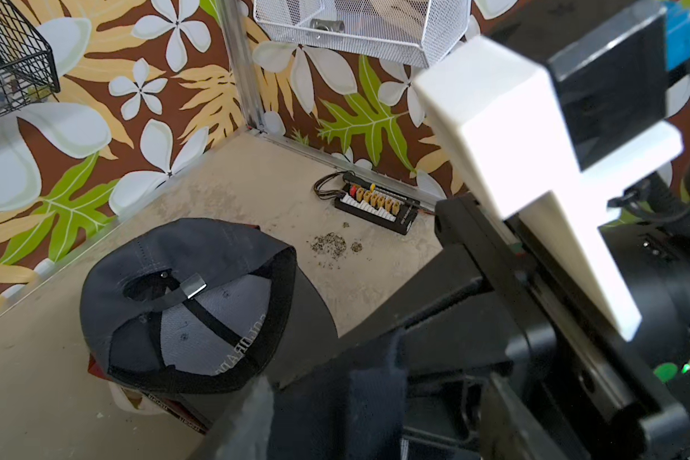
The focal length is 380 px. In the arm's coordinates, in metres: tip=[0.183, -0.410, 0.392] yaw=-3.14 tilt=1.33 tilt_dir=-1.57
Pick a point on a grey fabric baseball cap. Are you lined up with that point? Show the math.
Grey fabric baseball cap: pixel (171, 257)
Spot straight below the gripper: (377, 428)
Gap right in the image ≈ -0.212 m
Gap up in the image ≈ 0.213 m
Image right, in the arm's axes = (cos(yaw), sin(yaw)) = (cos(-3.14), sin(-3.14)) = (-1.000, -0.002)
Image up, in the arm's axes = (-sin(yaw), cos(yaw)) = (0.002, -1.000)
Move = gap right × image right + gap up × image up = -0.212 × (-1.000, -0.002) + 0.213 × (0.002, -1.000) = (0.212, -0.213) m
Goal = tip + move = (0.183, -0.410) + (0.212, -0.213) = (0.395, -0.623) m
Length of the move = √(0.212² + (-0.213)²) = 0.301 m
Lined up (within 0.02 m)? 0.301 ≥ 0.02, so no
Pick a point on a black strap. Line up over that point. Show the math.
Black strap: pixel (217, 323)
Spot straight below the gripper: (377, 428)
Gap right in the image ≈ -0.185 m
Gap up in the image ≈ 0.200 m
Image right, in the arm's axes = (cos(yaw), sin(yaw)) = (cos(-3.14), sin(-3.14)) = (-1.000, -0.002)
Image up, in the arm's axes = (-sin(yaw), cos(yaw)) = (0.002, -1.000)
Move = gap right × image right + gap up × image up = -0.185 × (-1.000, -0.002) + 0.200 × (0.002, -1.000) = (0.185, -0.200) m
Goal = tip + move = (0.183, -0.410) + (0.185, -0.200) = (0.368, -0.610) m
Length of the move = √(0.185² + (-0.200)²) = 0.272 m
Lined up already (within 0.02 m)? 0.272 ≥ 0.02, so no
